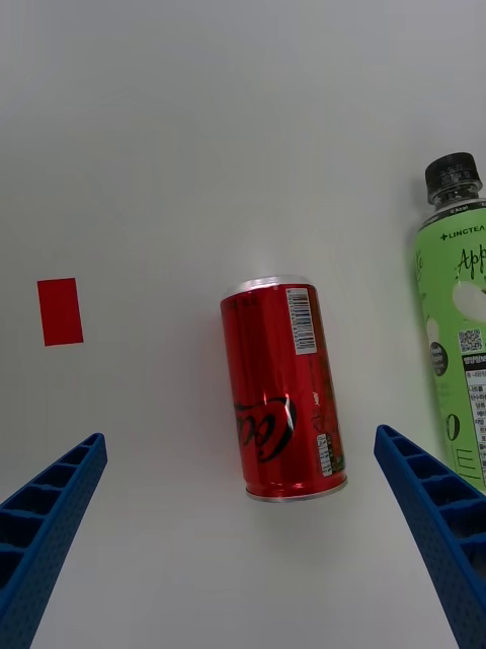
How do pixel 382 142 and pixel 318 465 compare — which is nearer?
pixel 318 465

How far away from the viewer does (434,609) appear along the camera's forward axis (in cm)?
23.9

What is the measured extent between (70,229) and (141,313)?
0.06m

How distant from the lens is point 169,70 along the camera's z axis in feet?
0.85

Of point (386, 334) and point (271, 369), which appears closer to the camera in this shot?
point (271, 369)

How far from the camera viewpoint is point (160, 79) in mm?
255

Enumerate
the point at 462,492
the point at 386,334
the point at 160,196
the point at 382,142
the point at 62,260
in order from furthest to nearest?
the point at 382,142
the point at 386,334
the point at 160,196
the point at 62,260
the point at 462,492

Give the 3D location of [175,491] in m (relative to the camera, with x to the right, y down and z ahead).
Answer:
(-0.035, 0.088, 0.211)

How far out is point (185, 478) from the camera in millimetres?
213

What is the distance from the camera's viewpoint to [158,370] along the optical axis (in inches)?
8.67

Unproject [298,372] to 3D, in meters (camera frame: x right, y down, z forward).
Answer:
(0.026, 0.022, 0.186)

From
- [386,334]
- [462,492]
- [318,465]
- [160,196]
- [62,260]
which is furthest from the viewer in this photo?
[386,334]

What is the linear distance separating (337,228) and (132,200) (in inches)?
5.34

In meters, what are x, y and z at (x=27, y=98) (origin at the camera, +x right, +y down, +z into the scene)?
(-0.124, -0.132, 0.228)

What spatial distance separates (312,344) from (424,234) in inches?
4.79

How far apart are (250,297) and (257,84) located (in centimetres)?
17.6

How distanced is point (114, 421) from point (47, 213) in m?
0.12

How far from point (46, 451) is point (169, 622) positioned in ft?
0.35

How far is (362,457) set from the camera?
24.4cm

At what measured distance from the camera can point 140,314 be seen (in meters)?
0.22

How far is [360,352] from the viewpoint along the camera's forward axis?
0.26 meters

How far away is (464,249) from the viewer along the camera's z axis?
0.23m

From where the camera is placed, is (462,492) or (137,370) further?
(137,370)
